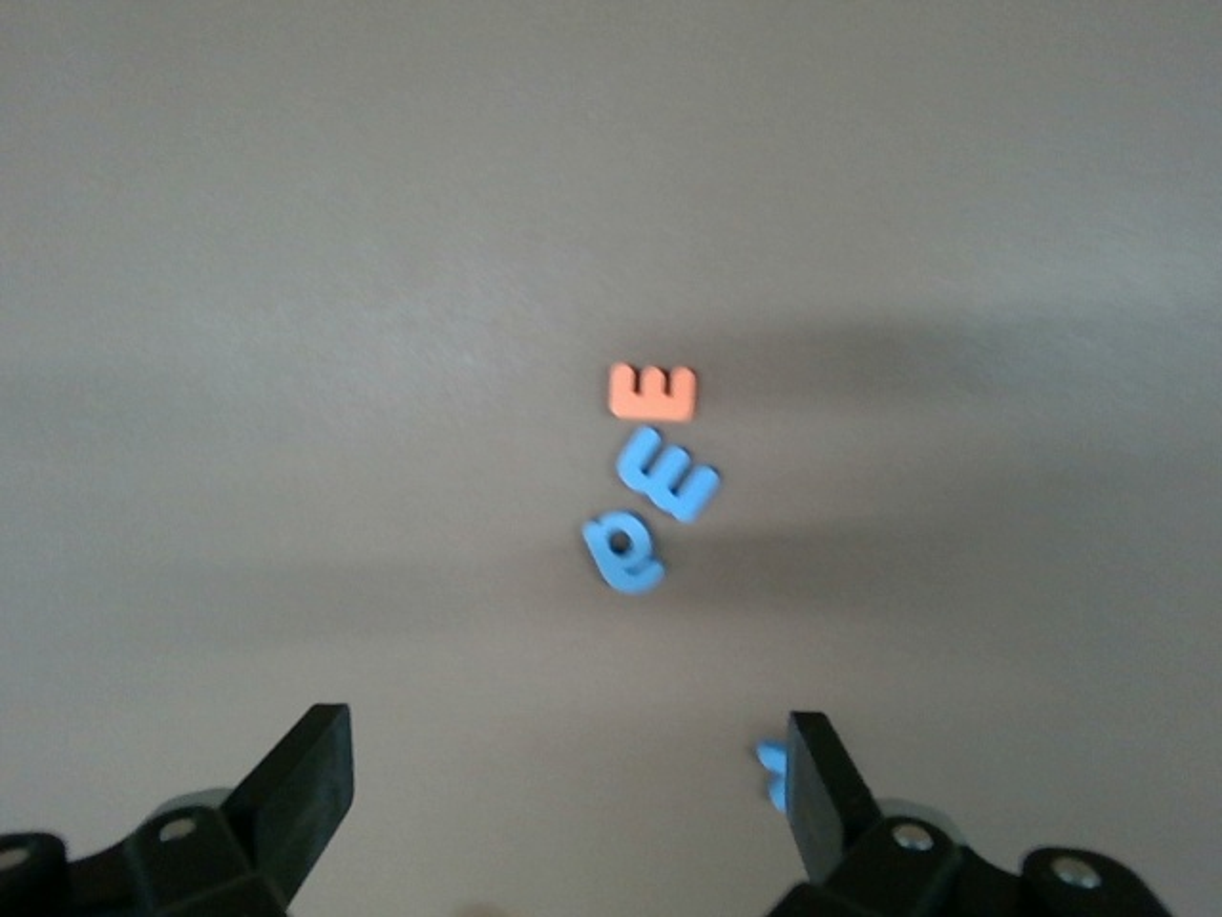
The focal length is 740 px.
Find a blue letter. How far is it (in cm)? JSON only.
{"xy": [676, 495], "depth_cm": 29.6}
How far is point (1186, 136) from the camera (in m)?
0.271
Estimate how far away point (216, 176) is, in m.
0.290
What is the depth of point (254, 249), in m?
0.294
